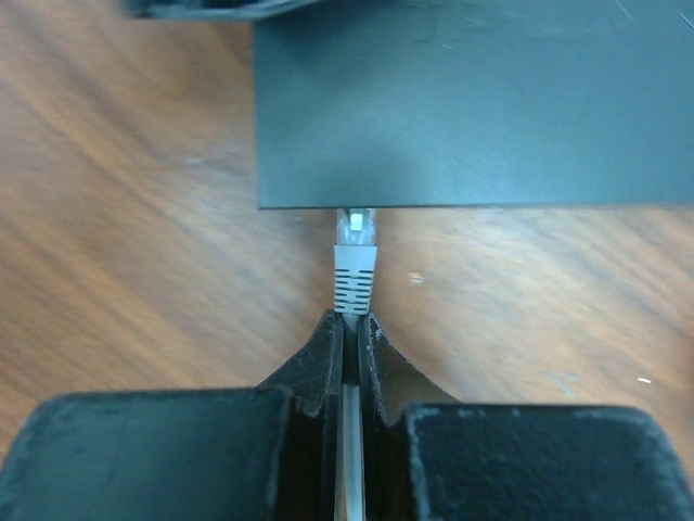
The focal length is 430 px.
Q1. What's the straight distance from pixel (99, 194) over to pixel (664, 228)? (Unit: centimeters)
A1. 19.5

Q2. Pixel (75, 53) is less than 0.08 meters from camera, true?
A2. no

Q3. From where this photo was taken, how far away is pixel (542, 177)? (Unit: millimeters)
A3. 120

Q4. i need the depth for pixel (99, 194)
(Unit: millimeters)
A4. 148

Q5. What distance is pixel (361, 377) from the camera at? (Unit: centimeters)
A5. 9.2

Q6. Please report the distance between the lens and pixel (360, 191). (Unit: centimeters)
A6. 12.0

